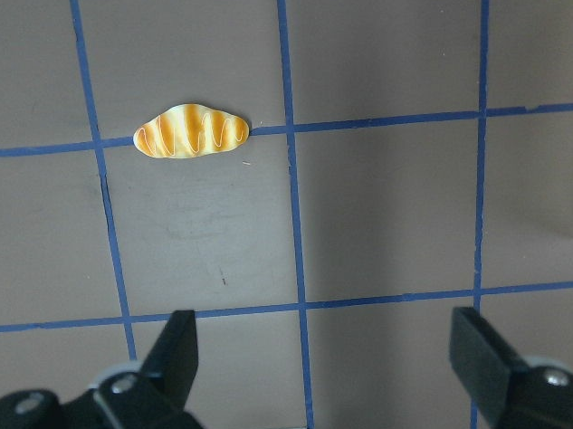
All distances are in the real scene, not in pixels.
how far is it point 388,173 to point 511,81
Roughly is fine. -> 18 cm.
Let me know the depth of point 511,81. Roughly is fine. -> 51 cm.
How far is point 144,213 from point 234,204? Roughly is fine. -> 12 cm.
